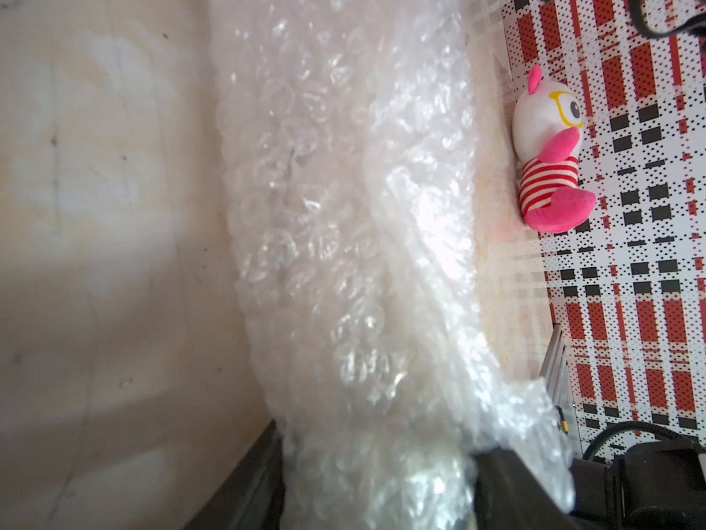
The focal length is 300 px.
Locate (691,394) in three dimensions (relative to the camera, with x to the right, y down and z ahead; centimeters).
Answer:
(53.9, 19.3, 42.9)

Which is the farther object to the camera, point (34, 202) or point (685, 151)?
point (685, 151)

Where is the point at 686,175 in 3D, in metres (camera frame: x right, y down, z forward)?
(0.472, -0.118, 0.379)

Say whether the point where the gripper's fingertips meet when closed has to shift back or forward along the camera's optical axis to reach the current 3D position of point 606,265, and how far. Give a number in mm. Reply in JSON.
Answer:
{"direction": "forward", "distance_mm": 367}

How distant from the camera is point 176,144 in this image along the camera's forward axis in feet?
0.287

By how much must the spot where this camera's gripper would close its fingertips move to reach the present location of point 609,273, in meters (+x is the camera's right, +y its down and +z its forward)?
(0.421, -0.036, 0.366)

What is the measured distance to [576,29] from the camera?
1.388 feet

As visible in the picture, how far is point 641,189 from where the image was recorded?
0.414 m

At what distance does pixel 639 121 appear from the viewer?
39.9cm

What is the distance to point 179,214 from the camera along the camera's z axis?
0.286 ft

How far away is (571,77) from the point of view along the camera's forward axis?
0.442m

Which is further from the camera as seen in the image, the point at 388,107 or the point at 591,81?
the point at 591,81

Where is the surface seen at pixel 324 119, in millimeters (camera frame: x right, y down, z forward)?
(-6, -32, 69)

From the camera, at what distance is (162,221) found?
0.277 ft

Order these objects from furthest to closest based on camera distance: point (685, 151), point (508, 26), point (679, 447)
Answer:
point (508, 26) > point (685, 151) > point (679, 447)

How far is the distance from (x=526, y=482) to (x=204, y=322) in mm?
92

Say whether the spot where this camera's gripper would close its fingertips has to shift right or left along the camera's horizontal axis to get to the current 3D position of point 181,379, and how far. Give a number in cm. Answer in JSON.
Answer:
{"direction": "left", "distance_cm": 5.5}

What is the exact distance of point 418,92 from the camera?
68 mm

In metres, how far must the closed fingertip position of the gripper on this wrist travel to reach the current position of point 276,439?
0.032

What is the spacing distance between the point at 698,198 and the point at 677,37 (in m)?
0.203

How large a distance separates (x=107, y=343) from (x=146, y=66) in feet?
0.225

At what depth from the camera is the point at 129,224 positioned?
0.261ft

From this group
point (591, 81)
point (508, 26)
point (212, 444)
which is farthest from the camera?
point (508, 26)

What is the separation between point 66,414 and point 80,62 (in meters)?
0.076

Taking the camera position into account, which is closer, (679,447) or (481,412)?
(481,412)

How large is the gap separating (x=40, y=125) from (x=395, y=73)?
79mm
